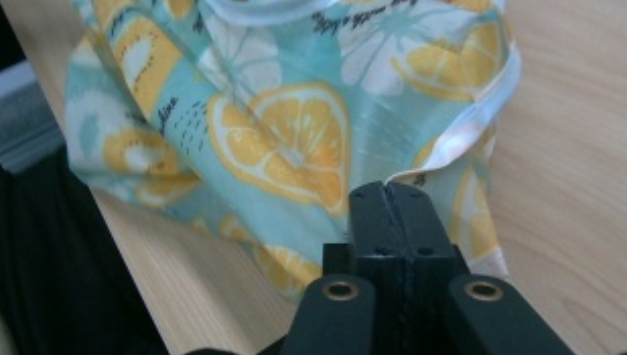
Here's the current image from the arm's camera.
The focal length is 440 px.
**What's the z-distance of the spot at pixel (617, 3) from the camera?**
27.3cm.

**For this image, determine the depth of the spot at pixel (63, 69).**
33.0cm.

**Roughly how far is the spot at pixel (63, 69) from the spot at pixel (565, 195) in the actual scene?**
33.4cm.

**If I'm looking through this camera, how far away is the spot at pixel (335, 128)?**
16.5cm.

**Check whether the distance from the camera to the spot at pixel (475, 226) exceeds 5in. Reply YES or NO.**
YES.

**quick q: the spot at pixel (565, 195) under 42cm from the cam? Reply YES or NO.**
YES.

